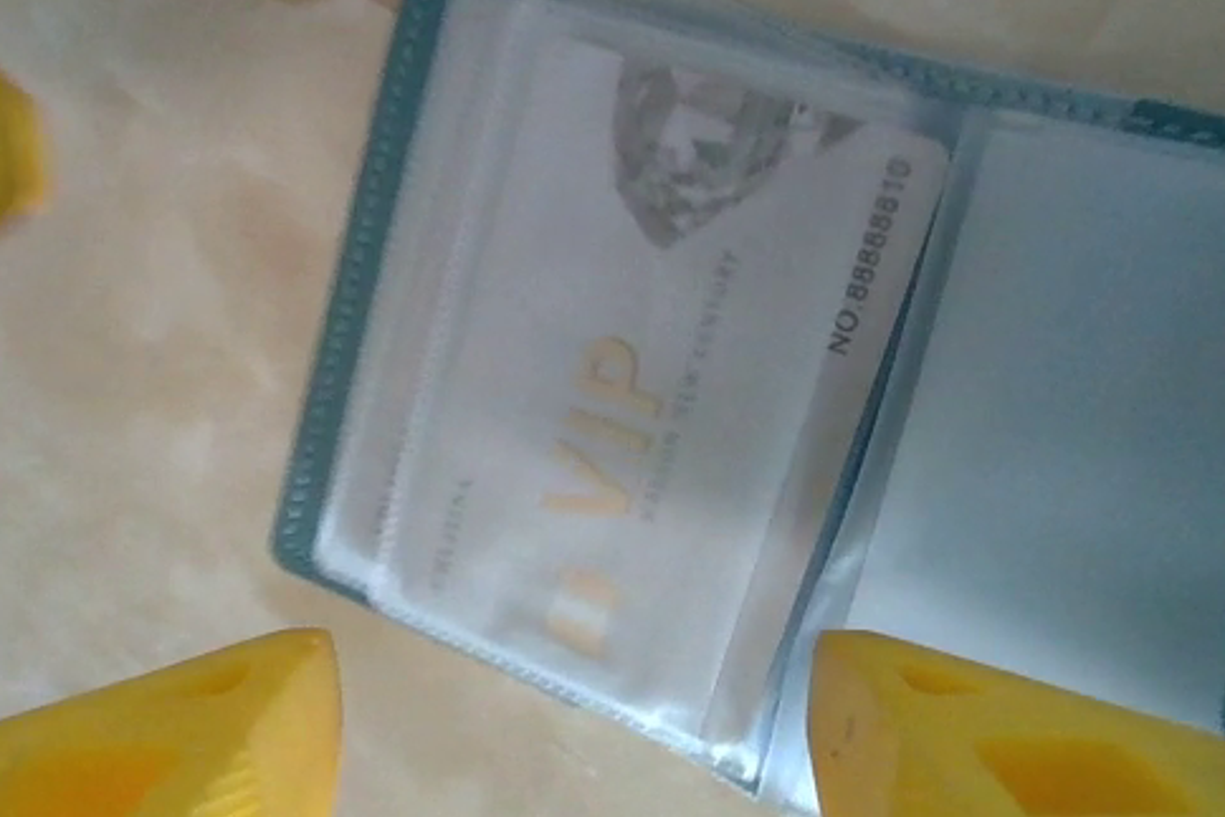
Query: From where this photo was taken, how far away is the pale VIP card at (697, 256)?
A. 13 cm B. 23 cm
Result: A
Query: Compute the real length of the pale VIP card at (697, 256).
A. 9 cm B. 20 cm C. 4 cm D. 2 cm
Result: A
